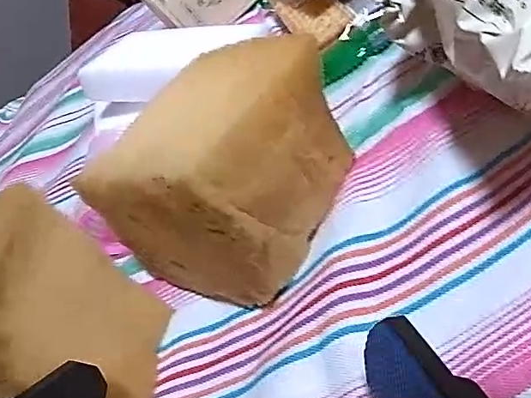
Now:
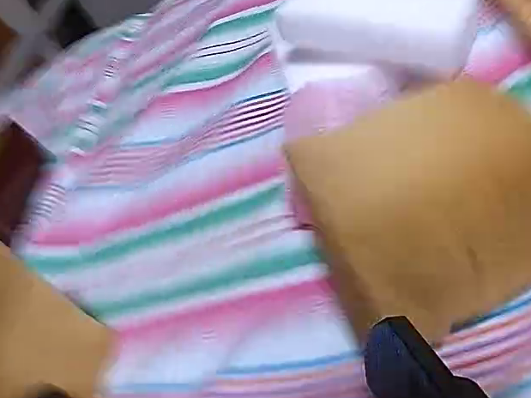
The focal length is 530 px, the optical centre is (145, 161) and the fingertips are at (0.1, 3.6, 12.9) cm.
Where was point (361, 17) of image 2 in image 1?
[157, 65]
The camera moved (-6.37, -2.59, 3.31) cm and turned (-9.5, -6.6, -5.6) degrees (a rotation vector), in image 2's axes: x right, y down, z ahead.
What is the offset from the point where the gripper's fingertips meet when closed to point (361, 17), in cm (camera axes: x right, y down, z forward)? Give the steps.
Match in image 1: (157, 65)
Lens distortion: too large to triangulate
Estimated depth ≈ 23.6 cm
Right of the camera ≈ 10.6 cm
Down from the camera ≈ -7.0 cm
From the fingertips = (right, down, depth) − fingertips = (10.6, -7.0, 23.6) − (0.1, 3.6, 12.9) = (10.5, -10.6, 10.7) cm
Is that point where the fingertips would close? no
